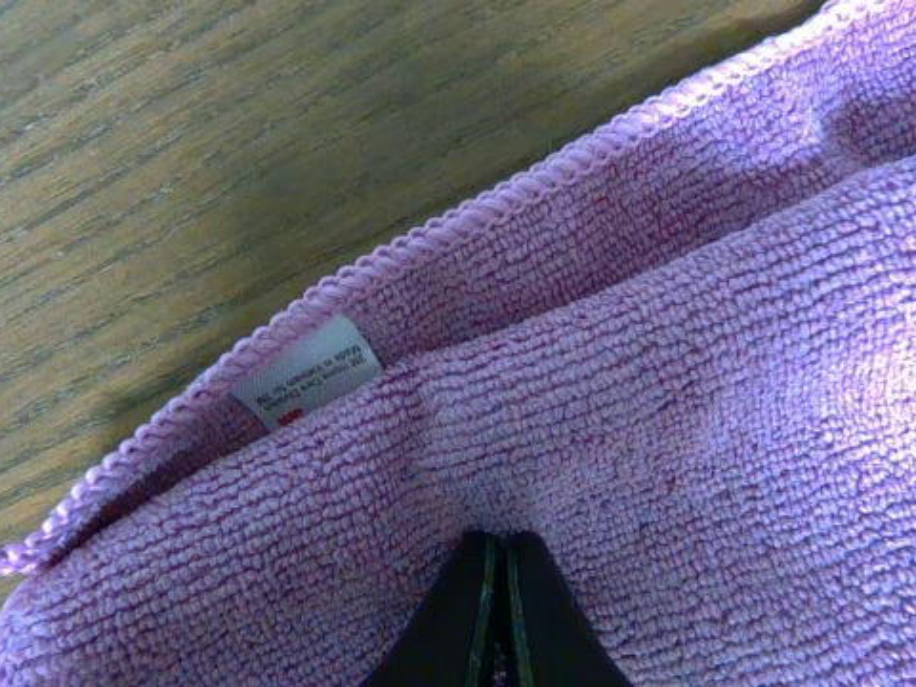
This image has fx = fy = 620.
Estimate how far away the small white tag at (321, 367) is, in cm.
9.1
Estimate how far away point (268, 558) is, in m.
0.084
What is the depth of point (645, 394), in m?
0.083
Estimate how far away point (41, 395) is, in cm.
9.8
